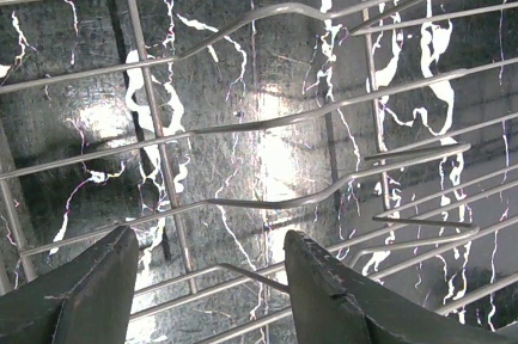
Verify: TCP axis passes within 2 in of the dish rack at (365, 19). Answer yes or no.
No.

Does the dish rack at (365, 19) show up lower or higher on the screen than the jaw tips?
The dish rack at (365, 19) is higher in the image.

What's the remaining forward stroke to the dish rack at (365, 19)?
The forward offset of the dish rack at (365, 19) from the gripper's fingertips along the approach axis is 14.3 cm.

